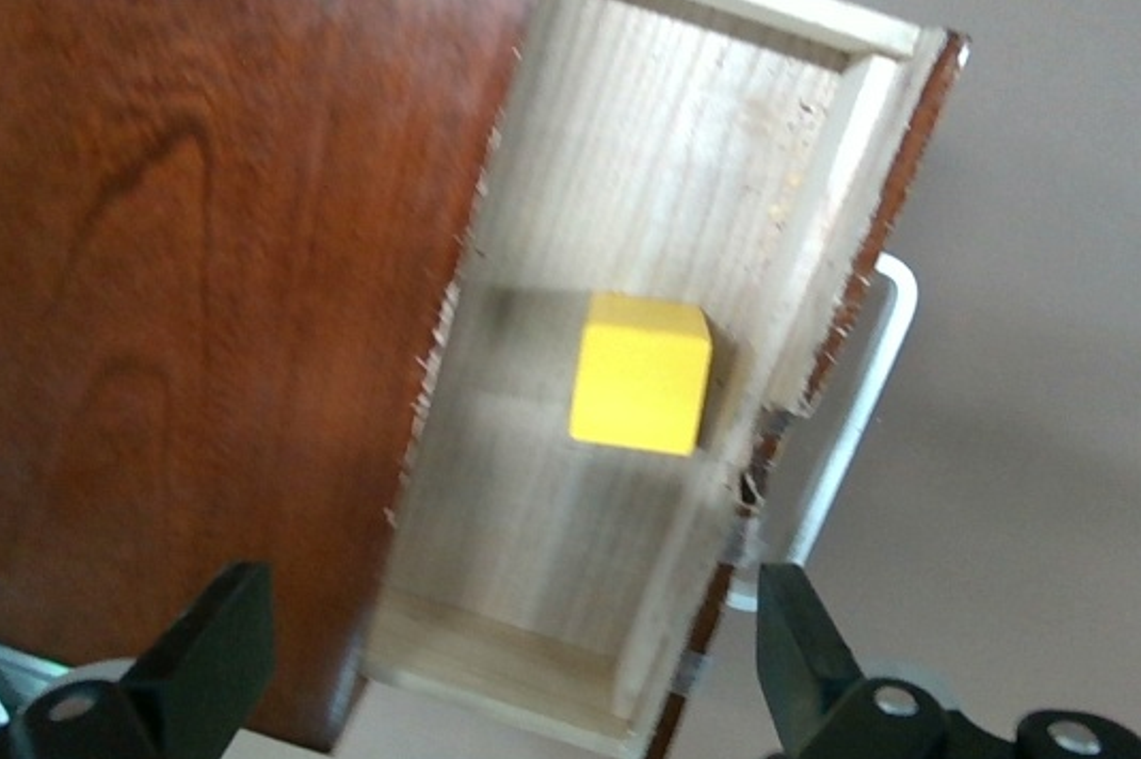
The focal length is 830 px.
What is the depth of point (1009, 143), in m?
0.45
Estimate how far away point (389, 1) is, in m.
0.26
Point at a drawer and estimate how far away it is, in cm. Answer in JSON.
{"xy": [717, 122], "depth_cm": 34.2}
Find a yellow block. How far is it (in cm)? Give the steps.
Position in the image: (645, 346)
Opposite edges: (578, 363), (704, 383)
Apparent size = √((704 - 578)² + (383 - 363)²) = 128 px
Physical size ≈ 4.9 cm
Distance = focal length × physical size / apparent size = 830 × 4.9 / 128 = 31.8 cm
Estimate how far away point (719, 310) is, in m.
0.36
